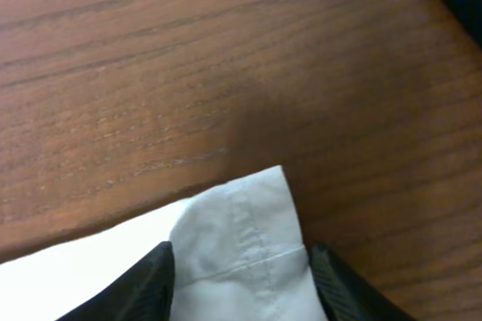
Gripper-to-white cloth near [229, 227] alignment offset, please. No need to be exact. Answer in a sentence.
In the plane perpendicular to the gripper's axis, the tool must move to align with the white cloth near [229, 227] by 4 mm to the left and 9 mm up.

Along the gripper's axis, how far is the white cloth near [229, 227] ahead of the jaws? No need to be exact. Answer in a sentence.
Only counting the approach direction, the white cloth near [229, 227] is forward of the fingertip plane by 8 mm.

